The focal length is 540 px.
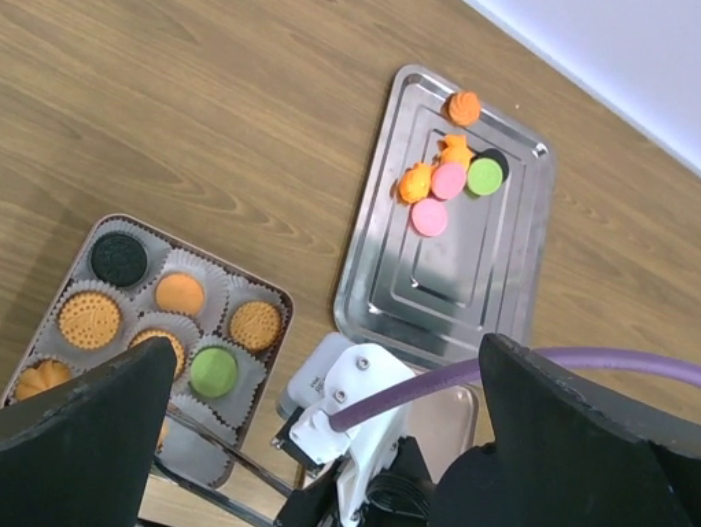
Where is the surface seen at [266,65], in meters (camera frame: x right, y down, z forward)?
(-0.090, -0.212, 0.577)

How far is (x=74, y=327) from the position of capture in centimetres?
43.2

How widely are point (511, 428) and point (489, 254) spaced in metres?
0.560

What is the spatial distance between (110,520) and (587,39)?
0.826 m

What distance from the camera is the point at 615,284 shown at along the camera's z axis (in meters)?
0.759

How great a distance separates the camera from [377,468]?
0.239 m

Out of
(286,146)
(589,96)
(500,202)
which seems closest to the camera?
(286,146)

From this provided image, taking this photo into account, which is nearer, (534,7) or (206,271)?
(206,271)

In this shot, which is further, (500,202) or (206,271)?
(500,202)

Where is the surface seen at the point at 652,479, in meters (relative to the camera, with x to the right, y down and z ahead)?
(0.039, 0.028, 0.069)

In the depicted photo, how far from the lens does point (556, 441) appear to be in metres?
0.098

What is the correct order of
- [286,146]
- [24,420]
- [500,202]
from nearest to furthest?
[24,420] < [286,146] < [500,202]

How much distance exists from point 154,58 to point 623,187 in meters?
0.665

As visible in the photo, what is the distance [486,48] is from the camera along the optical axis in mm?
729

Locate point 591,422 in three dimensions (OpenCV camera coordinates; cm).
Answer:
(3.8, 2.5, 8.5)

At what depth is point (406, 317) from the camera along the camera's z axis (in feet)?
1.956

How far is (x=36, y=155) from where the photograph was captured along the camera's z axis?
0.459m

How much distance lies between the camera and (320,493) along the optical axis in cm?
24.0

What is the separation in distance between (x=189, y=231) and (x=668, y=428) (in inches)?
18.69

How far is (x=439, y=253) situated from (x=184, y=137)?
30.9 cm

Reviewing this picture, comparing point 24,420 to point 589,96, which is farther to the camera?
point 589,96

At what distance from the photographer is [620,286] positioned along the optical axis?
764mm

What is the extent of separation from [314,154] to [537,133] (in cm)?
32.5
